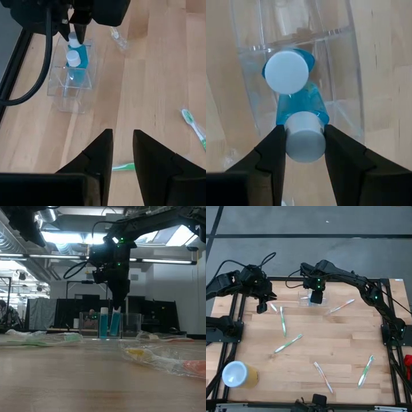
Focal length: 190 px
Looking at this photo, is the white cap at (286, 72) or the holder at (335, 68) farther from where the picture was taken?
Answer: the holder
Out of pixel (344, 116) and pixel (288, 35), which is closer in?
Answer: pixel (288, 35)
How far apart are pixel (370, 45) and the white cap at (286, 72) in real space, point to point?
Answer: roughly 12.3 centimetres
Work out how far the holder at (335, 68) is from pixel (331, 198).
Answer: roughly 16.1 centimetres
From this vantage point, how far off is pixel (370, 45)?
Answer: roughly 18.7 centimetres
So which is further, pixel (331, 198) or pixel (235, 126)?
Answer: pixel (331, 198)
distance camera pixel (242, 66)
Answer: roughly 18.1 centimetres
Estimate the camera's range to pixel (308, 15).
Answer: roughly 17.4 centimetres
